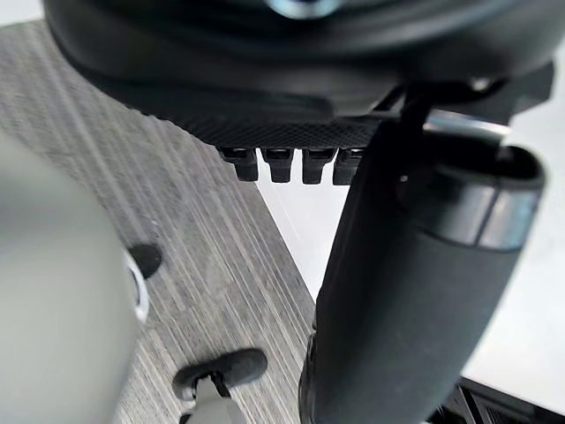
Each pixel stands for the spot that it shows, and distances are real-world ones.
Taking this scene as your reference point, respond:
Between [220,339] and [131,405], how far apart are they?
195 millimetres

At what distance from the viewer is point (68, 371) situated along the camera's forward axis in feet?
0.47

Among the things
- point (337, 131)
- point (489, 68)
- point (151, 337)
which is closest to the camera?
point (489, 68)

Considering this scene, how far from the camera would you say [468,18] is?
0.124 ft

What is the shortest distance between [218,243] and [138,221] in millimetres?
166

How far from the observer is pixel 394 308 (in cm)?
4.5

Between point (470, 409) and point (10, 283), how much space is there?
488 millimetres

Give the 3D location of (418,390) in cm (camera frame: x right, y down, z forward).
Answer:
(2.4, 3.3, 5.3)

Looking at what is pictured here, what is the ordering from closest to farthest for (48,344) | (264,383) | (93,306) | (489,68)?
(489,68) < (48,344) < (93,306) < (264,383)

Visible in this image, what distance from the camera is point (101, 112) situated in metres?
0.53

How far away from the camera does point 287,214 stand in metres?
0.57

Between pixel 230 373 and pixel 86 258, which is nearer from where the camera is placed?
pixel 86 258

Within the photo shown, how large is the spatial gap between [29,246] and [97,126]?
503 mm

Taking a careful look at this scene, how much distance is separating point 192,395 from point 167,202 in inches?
15.78

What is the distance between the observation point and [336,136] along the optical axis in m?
0.07

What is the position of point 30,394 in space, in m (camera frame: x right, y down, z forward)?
(-0.127, 0.081, 0.120)

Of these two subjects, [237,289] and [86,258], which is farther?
[237,289]

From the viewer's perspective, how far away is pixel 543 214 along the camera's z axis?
0.19m

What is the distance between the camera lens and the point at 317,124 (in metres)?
0.07

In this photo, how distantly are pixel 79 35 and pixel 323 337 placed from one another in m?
0.07

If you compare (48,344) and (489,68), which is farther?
(48,344)

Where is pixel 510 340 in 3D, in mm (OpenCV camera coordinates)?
(210, 114, 259)

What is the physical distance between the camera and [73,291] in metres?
0.15
